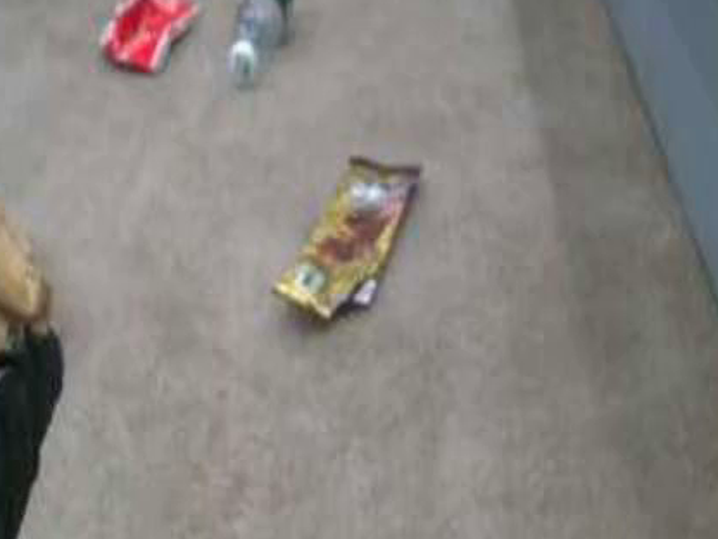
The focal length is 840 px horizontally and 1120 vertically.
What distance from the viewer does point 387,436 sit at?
61.9 cm

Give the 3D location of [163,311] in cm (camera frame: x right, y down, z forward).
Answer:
(-17.2, 2.9, 73.8)

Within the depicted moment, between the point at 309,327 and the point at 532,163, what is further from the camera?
the point at 532,163

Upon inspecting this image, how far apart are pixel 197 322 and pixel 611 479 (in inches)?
13.93

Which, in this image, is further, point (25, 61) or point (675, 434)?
point (25, 61)

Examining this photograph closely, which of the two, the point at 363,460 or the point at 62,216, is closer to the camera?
the point at 363,460

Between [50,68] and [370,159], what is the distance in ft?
1.636

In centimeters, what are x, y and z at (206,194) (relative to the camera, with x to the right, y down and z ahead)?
(-15.7, -5.6, 86.9)

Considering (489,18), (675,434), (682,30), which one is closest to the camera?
(675,434)

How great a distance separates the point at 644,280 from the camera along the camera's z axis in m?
0.725

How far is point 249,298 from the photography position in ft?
2.434

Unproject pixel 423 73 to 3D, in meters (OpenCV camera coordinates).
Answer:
(0.076, -0.172, 1.020)

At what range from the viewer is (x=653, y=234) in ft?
2.527

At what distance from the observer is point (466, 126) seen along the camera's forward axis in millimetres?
928

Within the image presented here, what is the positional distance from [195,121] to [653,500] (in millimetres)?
617

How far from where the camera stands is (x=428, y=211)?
2.682 feet

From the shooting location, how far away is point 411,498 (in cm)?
57.6

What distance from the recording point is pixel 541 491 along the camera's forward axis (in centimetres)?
57.4

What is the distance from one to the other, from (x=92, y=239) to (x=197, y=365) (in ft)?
0.678

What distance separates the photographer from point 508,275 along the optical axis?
741 millimetres

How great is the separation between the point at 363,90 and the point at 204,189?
228 millimetres

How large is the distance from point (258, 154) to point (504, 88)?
11.32 inches

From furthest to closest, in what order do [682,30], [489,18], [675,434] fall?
1. [489,18]
2. [682,30]
3. [675,434]
